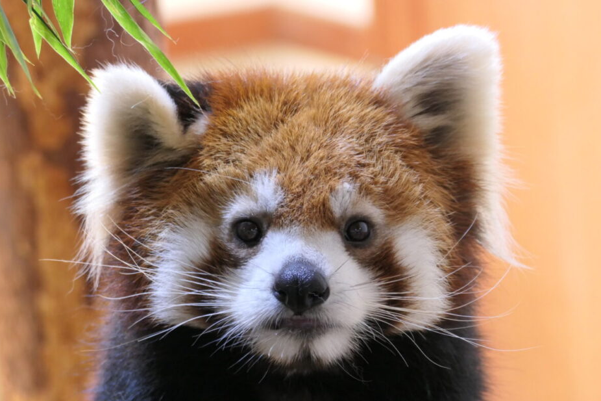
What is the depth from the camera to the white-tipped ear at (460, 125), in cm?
172.0
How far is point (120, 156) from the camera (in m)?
1.695
